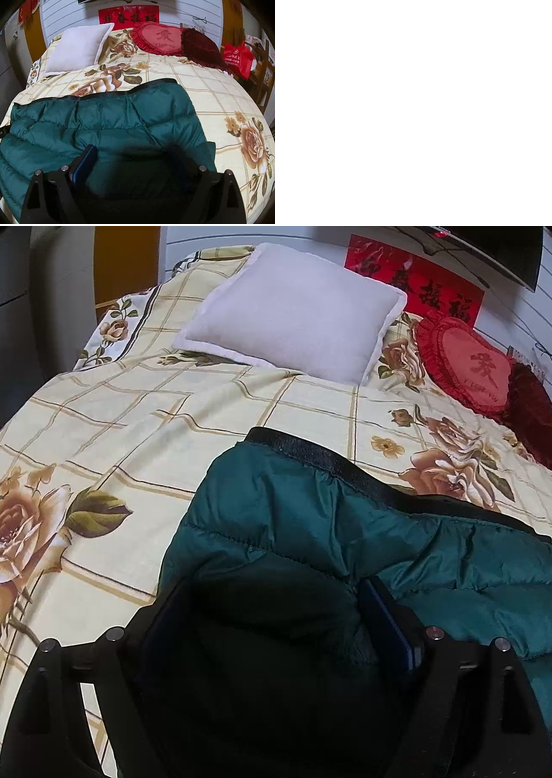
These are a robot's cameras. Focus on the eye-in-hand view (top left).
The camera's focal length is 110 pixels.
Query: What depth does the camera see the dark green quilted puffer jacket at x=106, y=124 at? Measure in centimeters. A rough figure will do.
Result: 12 cm
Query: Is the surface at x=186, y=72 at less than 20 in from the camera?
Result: Yes
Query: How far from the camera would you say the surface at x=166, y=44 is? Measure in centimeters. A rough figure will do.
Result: 58 cm
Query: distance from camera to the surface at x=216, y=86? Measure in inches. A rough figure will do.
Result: 11 in
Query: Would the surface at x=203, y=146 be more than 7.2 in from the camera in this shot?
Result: No
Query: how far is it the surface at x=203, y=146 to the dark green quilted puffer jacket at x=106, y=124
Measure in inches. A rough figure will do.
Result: 5 in
